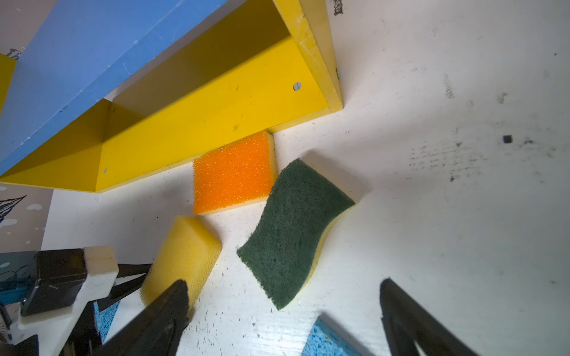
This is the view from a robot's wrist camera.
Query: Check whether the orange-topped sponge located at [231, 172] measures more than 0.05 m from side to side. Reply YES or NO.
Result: YES
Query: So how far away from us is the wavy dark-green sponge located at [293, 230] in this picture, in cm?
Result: 17.8 cm
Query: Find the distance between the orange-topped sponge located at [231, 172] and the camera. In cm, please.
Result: 23.3 cm
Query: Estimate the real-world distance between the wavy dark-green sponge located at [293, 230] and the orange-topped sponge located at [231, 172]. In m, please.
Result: 0.101 m
